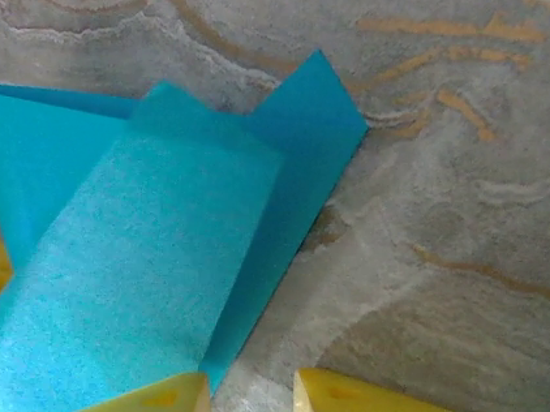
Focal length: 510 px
point (21,65) depth value (centimetres): 13
measured depth of point (426,197) (centimetres): 7
point (306,166) depth from viewpoint (centimetres): 8
point (480,198) depth from viewpoint (centimetres): 6
depth at point (278,93) (centimetres): 8
camera depth of point (465,344) (centimetres): 7
point (22,355) camera depth (centimetres): 10
